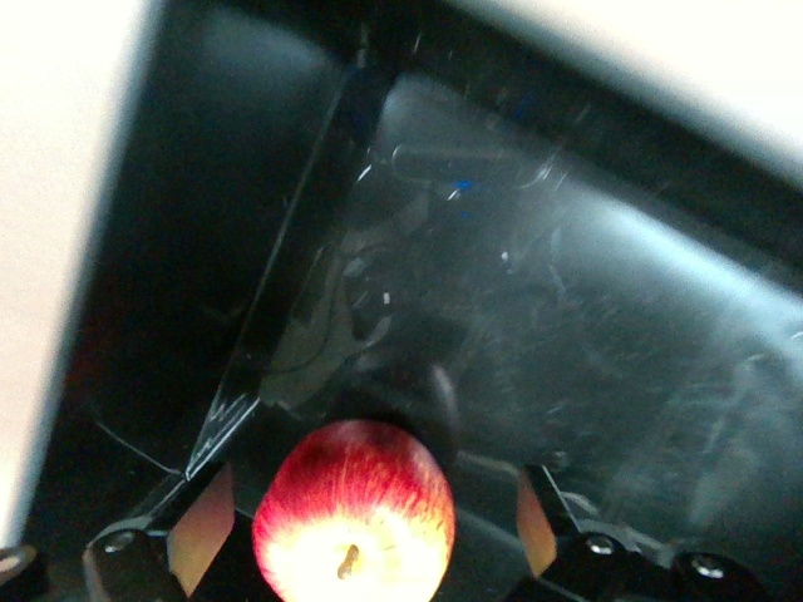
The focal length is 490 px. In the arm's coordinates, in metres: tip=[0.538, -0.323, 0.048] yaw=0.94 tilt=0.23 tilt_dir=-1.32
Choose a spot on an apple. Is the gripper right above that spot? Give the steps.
Apple: at (355, 514)
Where the gripper would land: (375, 490)
Error right in the picture ~ -0.005 m
Error up in the picture ~ -0.004 m
Picture right, in the arm's axes = (cos(yaw), sin(yaw)) = (cos(0.94), sin(0.94)) = (0.590, 0.808)
Picture up, in the arm's axes = (-sin(yaw), cos(yaw)) = (-0.808, 0.590)
Move = error right * picture right + error up * picture up = -0.005 * (0.590, 0.808) + (-0.004) * (-0.808, 0.590) = (0.000, -0.006) m
New position = tip + move = (0.538, -0.323) + (0.000, -0.006) = (0.538, -0.329) m
Distance to move = sqrt(0.000**2 + (-0.006)**2) = 0.006 m
Lined up (within 0.02 m)? 0.006 < 0.02, so yes
